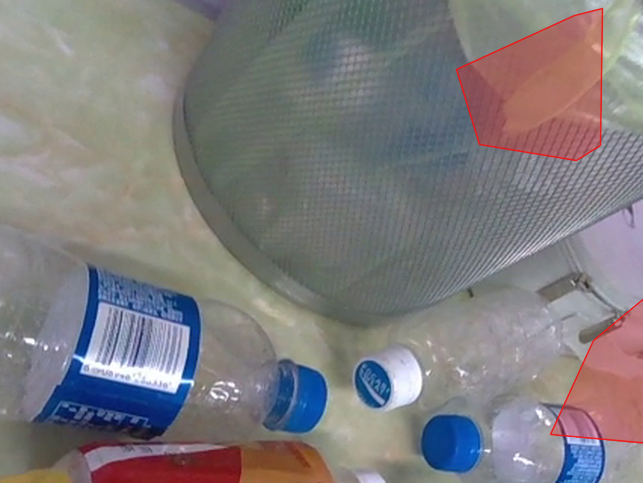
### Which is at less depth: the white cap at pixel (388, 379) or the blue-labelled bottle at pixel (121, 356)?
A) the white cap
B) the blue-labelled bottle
B) the blue-labelled bottle

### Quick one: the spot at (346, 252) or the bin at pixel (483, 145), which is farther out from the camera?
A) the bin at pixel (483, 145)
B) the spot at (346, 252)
B) the spot at (346, 252)

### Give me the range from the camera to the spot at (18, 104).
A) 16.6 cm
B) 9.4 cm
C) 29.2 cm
C) 29.2 cm

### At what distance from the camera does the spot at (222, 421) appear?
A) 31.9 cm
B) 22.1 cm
B) 22.1 cm

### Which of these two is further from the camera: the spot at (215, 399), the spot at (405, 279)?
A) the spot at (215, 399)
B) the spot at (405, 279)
B) the spot at (405, 279)

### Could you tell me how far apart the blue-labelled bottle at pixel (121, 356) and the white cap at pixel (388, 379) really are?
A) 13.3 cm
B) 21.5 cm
A) 13.3 cm

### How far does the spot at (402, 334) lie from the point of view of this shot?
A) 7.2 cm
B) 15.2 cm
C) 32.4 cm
C) 32.4 cm

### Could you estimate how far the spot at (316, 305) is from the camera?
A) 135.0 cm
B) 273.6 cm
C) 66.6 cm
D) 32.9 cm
D) 32.9 cm

